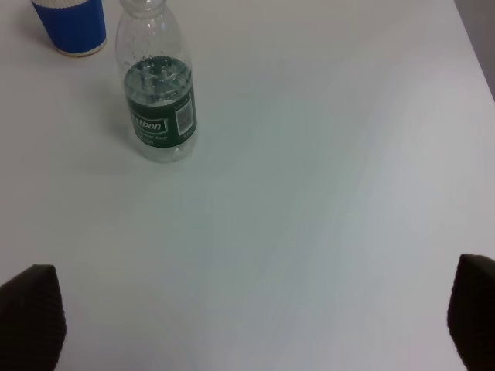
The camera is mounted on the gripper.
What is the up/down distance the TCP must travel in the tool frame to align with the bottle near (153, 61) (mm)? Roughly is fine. up 27
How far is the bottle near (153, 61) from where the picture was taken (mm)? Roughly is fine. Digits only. 361
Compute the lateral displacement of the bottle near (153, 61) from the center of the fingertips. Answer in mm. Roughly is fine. left 74
